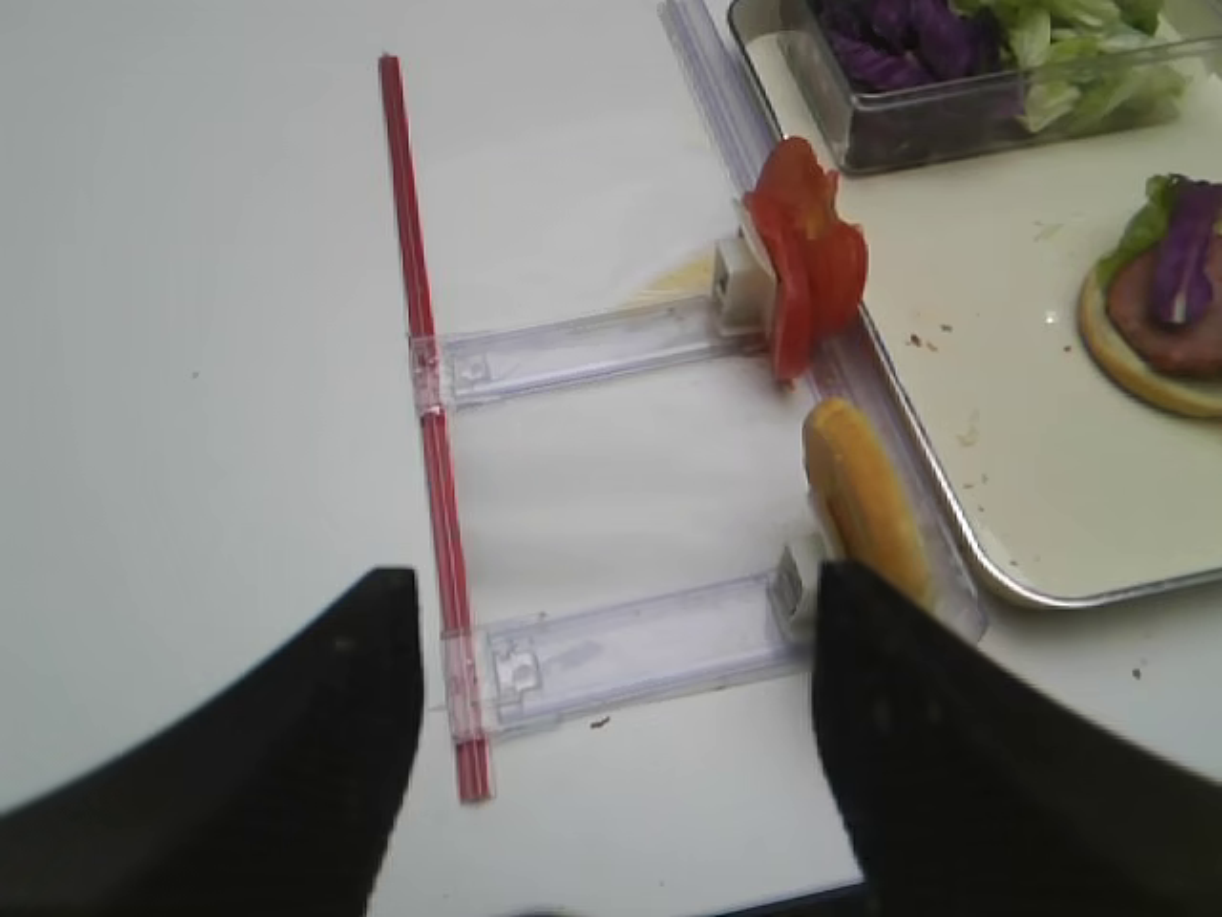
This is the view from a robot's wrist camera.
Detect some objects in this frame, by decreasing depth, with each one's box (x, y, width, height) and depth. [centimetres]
- green lettuce: [951, 0, 235, 134], 46.9 cm
- purple cabbage: [911, 0, 69, 80], 46.6 cm
- purple cabbage: [829, 32, 107, 60], 46.6 cm
- clear plastic container: [729, 0, 493, 174], 43.6 cm
- green lettuce: [1096, 174, 86, 116], 38.9 cm
- white plastic block: [712, 237, 61, 97], 38.2 cm
- open-faced burger: [1079, 176, 143, 242], 37.4 cm
- red tomato slice: [745, 138, 124, 244], 36.9 cm
- yellow bread bun: [1079, 269, 143, 149], 36.9 cm
- purple cabbage: [1149, 181, 73, 146], 36.2 cm
- metal tray: [727, 0, 495, 609], 36.1 cm
- red strip: [378, 55, 115, 747], 31.7 cm
- yellow bread bun: [804, 397, 130, 211], 27.2 cm

